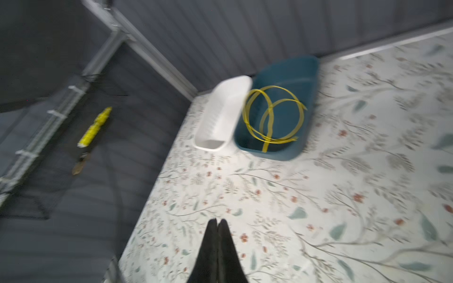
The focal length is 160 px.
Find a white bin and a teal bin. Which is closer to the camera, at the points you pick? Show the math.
White bin: pixel (213, 139), depth ≈ 54.9 cm
Teal bin: pixel (293, 74), depth ≈ 41.9 cm
Depths: 41.9 < 54.9
Closer: teal bin
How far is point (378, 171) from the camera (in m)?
0.25
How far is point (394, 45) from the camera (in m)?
0.32
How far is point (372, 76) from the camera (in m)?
0.32
